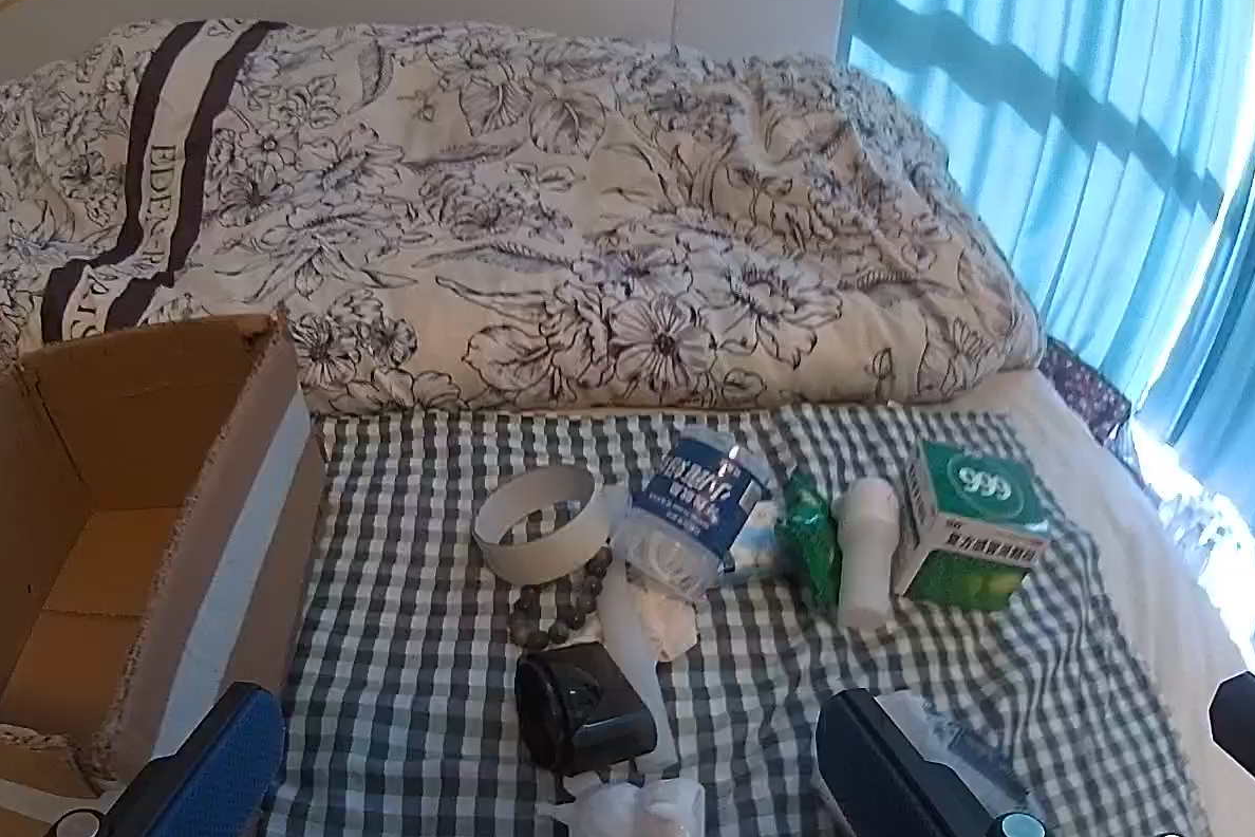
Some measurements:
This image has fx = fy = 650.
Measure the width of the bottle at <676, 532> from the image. ~6 centimeters
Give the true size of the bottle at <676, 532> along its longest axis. ~9 centimeters
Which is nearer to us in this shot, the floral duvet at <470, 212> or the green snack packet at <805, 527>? the green snack packet
